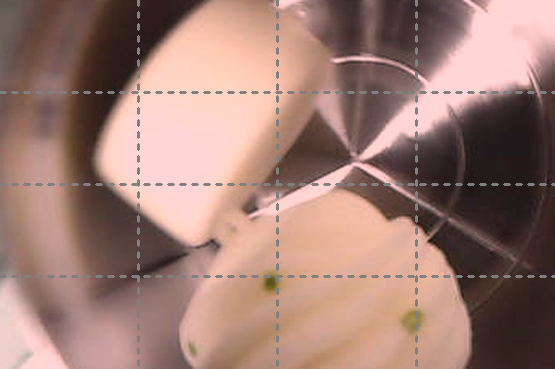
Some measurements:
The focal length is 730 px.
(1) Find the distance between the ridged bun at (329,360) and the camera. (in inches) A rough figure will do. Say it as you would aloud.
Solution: Four inches
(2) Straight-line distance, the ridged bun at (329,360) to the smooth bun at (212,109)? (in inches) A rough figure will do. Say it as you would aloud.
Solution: Three inches
